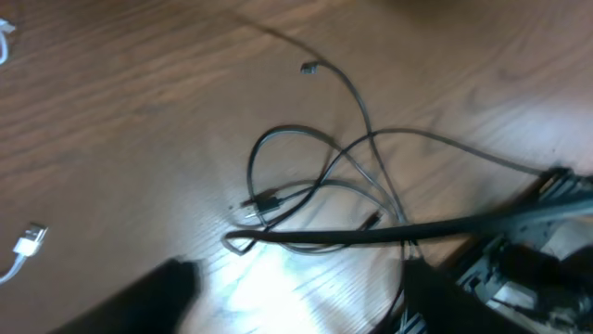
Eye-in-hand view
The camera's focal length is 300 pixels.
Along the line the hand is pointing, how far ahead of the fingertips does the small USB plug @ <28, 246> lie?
13.9cm
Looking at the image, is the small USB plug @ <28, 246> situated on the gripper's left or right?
left
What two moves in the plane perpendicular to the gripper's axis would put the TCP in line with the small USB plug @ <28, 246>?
24.5cm to the left and 11.1cm down
